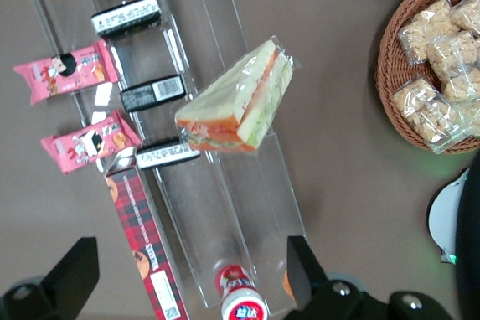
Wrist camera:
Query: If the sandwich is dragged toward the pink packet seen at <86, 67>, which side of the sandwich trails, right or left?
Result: right
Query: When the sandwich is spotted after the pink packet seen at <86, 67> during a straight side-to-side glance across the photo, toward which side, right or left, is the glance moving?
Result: right
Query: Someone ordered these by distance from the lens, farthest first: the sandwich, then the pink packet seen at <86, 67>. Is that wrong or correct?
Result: wrong
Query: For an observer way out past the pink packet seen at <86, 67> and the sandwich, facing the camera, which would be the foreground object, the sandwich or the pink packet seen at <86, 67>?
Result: the pink packet
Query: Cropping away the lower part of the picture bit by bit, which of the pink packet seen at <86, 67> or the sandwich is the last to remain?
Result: the pink packet
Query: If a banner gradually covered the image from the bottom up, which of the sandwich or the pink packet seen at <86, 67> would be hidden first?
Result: the sandwich
